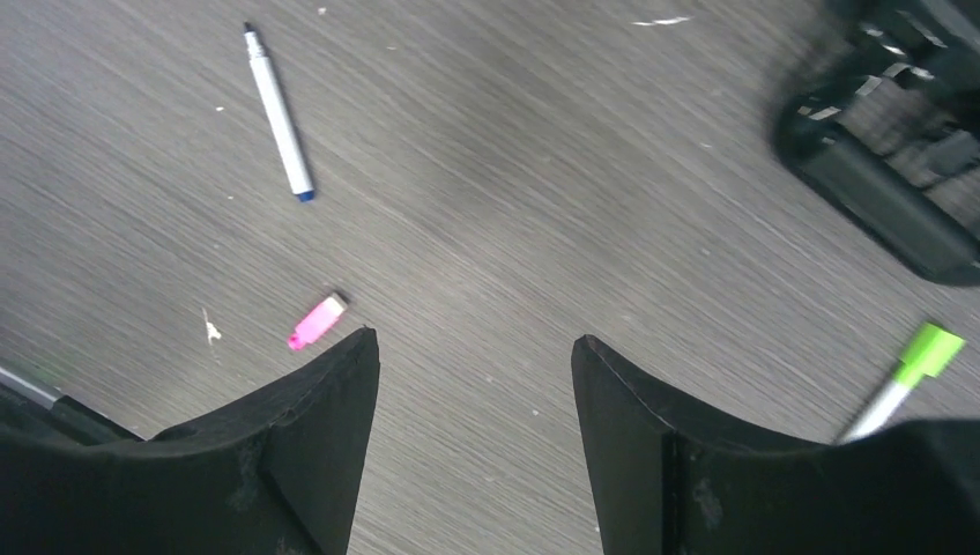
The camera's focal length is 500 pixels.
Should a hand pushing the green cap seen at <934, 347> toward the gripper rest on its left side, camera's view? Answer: no
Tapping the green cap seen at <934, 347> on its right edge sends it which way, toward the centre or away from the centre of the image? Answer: toward the centre
